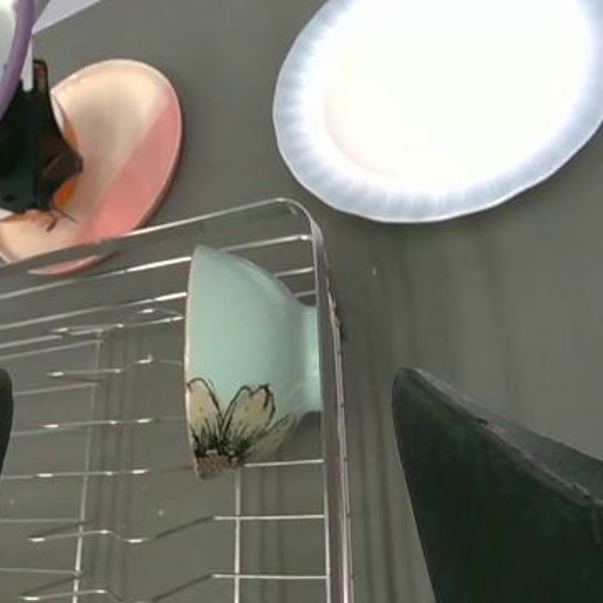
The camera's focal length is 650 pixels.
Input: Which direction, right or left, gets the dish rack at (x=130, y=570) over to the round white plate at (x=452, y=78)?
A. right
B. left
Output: A
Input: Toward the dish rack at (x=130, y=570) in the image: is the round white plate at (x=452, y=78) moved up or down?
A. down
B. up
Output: A
